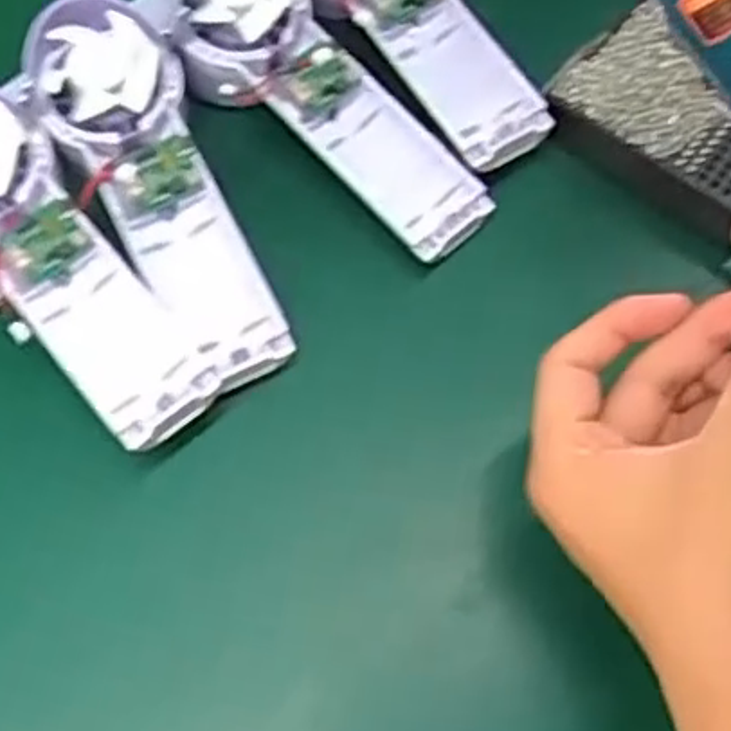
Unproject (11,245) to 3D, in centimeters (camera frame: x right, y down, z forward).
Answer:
(-14.0, -4.7, 39.6)

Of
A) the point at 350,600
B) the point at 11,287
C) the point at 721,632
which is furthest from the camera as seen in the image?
the point at 350,600

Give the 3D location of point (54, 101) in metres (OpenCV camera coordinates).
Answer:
(-0.129, -0.110, 0.416)

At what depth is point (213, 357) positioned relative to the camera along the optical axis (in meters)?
0.401

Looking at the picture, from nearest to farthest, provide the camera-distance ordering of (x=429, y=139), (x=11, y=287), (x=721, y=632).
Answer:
(x=721, y=632) < (x=11, y=287) < (x=429, y=139)

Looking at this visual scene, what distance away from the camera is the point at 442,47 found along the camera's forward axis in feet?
1.474

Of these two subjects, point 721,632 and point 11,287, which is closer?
point 721,632

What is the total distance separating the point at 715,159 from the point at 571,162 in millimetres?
62

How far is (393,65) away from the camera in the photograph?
443 millimetres

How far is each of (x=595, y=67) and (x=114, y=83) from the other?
20.7 cm

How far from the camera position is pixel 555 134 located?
0.435 m

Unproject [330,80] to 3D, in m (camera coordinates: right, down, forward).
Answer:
(-0.015, -0.122, 0.433)

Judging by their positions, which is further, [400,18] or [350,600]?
[350,600]

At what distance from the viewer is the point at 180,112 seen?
1.388 feet

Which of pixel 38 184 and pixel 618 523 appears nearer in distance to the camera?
pixel 618 523

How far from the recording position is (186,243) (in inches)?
16.66

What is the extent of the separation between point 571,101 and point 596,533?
0.212 m

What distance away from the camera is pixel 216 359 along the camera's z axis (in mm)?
401

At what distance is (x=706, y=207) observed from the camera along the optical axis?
0.435 m

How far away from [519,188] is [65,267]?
7.53 inches

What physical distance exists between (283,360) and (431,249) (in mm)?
78

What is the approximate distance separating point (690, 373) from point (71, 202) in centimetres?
24.4

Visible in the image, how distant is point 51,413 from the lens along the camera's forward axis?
0.433 m
